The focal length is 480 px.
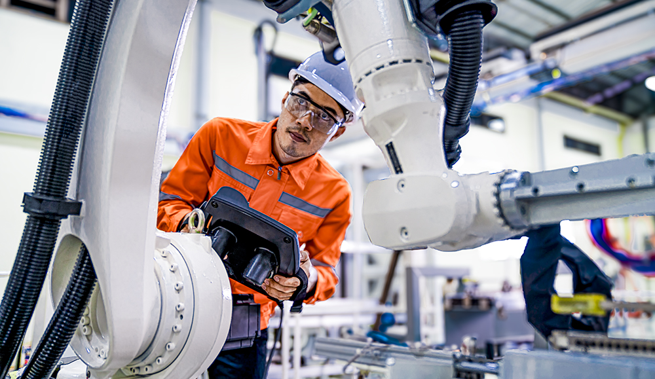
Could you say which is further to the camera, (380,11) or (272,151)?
(272,151)

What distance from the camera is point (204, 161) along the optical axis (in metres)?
1.62

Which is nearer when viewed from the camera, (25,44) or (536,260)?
(536,260)

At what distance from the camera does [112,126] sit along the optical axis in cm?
75

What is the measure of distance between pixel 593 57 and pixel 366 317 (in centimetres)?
305

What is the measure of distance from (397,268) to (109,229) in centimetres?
546

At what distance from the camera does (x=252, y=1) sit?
5371 mm

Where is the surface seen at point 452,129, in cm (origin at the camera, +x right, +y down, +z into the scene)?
(21, -10, 81)

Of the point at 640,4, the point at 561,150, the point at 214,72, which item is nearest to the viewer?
the point at 640,4

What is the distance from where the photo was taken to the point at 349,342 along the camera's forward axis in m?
1.96

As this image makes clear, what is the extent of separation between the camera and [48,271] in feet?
2.80

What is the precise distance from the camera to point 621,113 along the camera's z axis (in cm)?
1009

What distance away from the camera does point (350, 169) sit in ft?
16.0

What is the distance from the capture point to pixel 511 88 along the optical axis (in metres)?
4.80

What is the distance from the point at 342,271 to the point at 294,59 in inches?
103

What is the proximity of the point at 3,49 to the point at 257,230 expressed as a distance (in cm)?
411

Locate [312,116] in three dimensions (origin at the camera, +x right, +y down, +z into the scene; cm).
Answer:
(-5, -24, 157)

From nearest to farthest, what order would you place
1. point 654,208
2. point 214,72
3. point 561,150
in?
point 654,208 → point 214,72 → point 561,150

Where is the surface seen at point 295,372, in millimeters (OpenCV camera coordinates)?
(-198, 1117, 2906)

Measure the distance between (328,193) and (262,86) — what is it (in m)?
2.29

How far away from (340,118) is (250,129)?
0.33m

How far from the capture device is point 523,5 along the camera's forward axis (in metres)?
6.34

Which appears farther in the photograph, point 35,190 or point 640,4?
point 640,4
